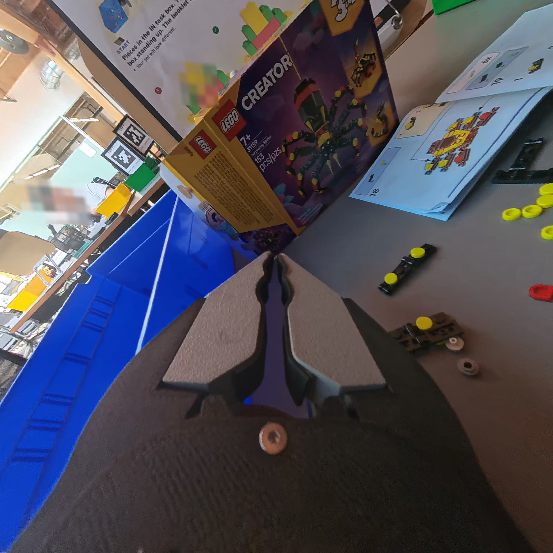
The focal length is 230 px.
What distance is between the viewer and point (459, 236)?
15.6cm

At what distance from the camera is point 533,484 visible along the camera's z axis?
3.46 inches

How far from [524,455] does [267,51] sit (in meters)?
0.269

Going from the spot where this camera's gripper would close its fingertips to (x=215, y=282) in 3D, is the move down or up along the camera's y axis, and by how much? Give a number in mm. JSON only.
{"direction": "down", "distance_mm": 21}

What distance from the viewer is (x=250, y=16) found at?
9.58 inches

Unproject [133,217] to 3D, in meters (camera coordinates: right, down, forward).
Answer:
(-1.018, -0.419, 1.649)

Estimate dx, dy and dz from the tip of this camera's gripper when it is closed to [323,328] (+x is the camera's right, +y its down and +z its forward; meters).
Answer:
(0.017, 0.033, -0.071)

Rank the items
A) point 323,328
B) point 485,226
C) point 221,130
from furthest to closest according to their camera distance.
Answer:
point 221,130 > point 485,226 > point 323,328

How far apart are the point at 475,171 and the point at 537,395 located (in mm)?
139

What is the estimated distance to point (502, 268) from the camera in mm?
132

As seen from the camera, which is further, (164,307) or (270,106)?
(270,106)

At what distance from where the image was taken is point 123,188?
1717 mm

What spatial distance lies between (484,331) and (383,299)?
0.179 feet

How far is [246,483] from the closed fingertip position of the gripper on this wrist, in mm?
121

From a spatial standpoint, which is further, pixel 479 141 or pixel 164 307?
pixel 479 141

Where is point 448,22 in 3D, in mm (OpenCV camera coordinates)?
(243, -357, 327)

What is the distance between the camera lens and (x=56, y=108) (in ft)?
16.354

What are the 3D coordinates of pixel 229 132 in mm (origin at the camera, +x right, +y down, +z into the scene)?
(-37, -115, 185)

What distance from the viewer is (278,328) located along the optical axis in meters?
0.204

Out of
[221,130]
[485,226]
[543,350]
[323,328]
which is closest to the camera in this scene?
[323,328]

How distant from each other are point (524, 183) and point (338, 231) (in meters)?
0.127

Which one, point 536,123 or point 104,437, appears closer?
point 104,437

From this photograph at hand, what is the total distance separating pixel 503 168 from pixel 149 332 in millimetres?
253

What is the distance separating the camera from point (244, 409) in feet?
0.553

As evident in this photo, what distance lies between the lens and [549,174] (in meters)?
0.140

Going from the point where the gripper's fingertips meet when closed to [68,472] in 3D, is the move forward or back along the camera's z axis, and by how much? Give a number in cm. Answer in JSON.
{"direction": "back", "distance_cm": 10.4}

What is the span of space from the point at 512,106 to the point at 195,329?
251 millimetres
